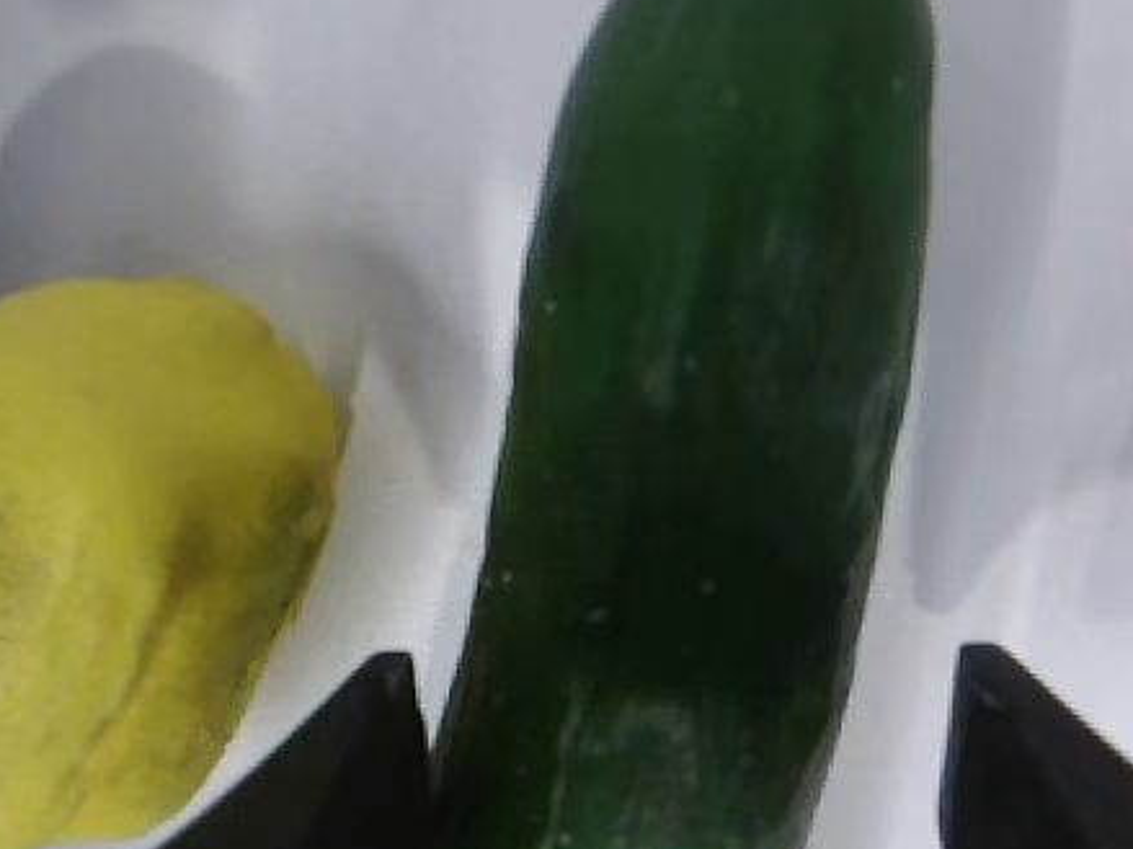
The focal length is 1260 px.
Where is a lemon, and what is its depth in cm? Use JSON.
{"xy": [99, 476], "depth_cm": 11.3}
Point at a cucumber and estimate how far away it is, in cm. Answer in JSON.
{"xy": [723, 259], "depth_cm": 9.3}
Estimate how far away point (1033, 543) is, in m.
0.14
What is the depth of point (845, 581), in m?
0.10
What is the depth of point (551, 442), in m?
0.10
